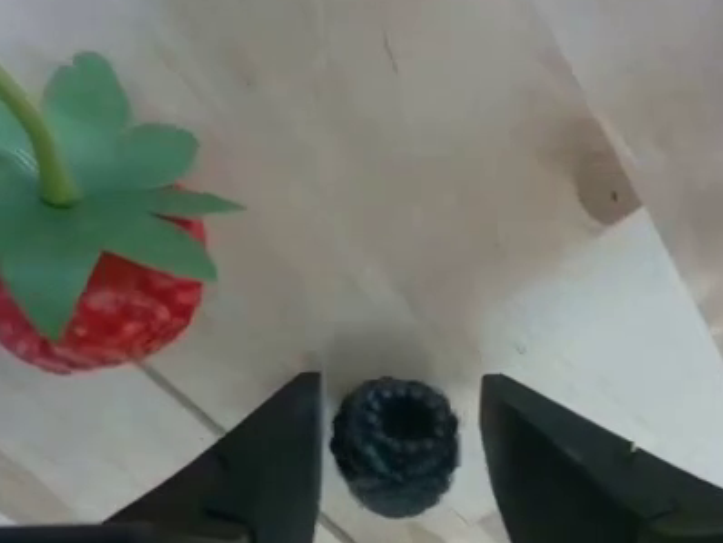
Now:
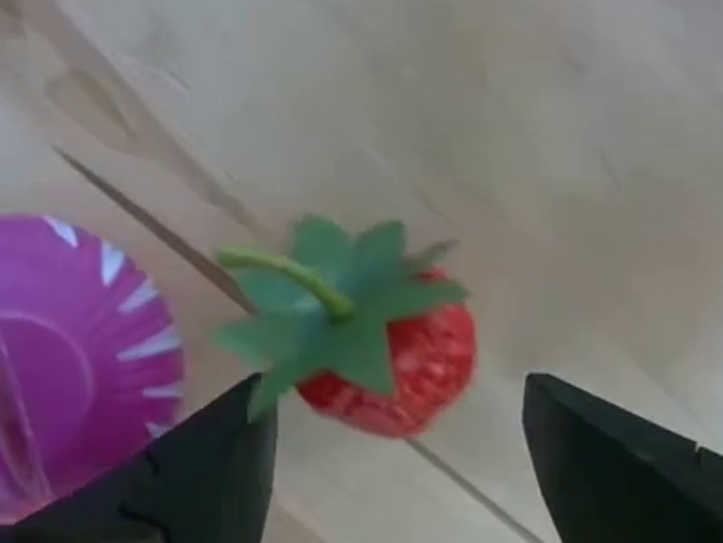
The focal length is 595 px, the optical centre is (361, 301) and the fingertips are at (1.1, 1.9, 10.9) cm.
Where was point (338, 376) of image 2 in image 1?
[0, 274]
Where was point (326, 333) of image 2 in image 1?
[26, 208]
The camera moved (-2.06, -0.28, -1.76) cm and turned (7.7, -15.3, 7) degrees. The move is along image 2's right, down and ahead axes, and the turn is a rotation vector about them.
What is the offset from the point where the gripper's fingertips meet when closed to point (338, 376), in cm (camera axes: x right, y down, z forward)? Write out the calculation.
Same point in image 1: (0, 274)
Lens distortion: small
Without the rotation = (0, 274) rotated by (-7.7, 15.3, -7) degrees = (193, 384)
Shift in x = 193 − 338 = -145 px
Pixels from centre = 193 − 361 = -168 px
Depth = (focal length × move right − pixels from centre × move ahead) ÷ shift = (595 × (-2.06) − (-168) × (-1.76)) ÷ (-145) = (-1225.7 − 295.68) ÷ (-145) = -1521.38 ÷ (-145) = 10.5 cm
Right of the camera = (x − centre x) × depth ÷ focal length = (338 − 361) × 10.5 ÷ 595 = -0.4 cm
Down from the camera = (y − centre y) × depth ÷ focal length = (376 − 301) × 10.5 ÷ 595 = 1.3 cm
From the fingertips = (right, down, depth) − fingertips = (-0.4, 1.3, 10.5) − (1.1, 1.9, 10.9) = (-1.5, -0.6, -0.4) cm
Between the fingers? yes
